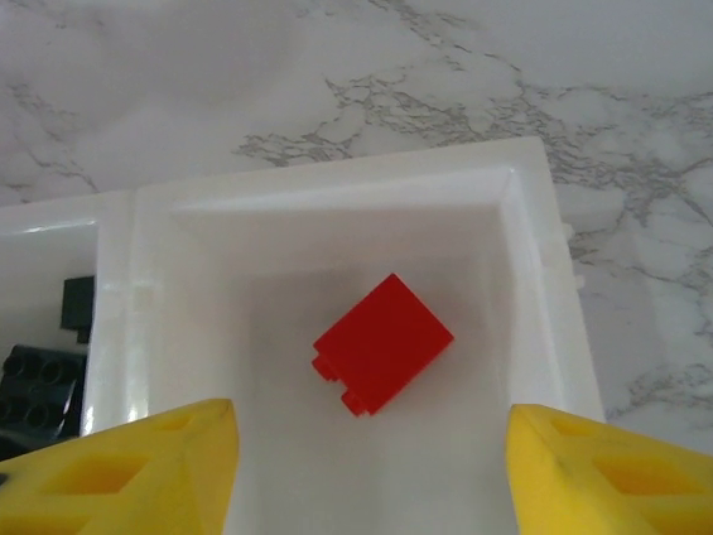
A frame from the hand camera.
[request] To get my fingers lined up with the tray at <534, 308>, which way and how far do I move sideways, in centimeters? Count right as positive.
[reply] 4.4
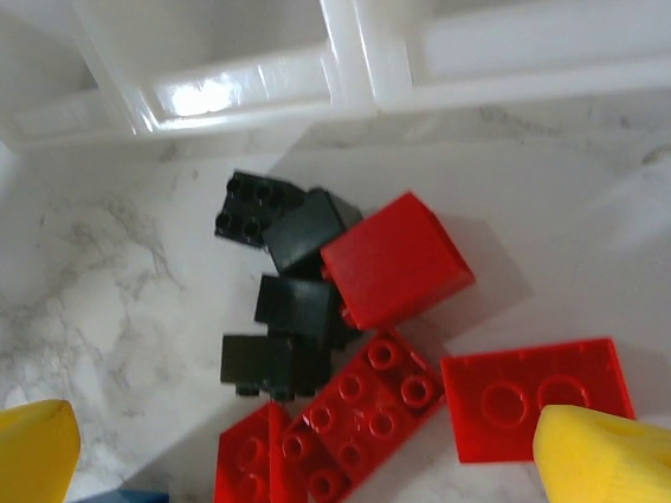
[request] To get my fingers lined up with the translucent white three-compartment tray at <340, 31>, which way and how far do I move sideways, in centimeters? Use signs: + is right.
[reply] 1.0
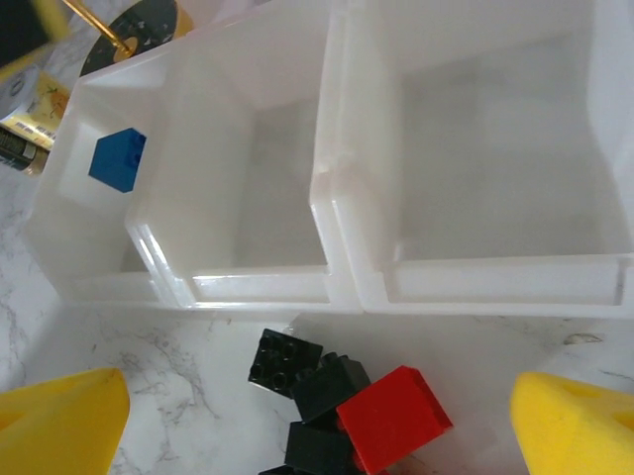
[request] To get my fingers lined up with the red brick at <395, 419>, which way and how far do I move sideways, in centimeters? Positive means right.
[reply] 3.3
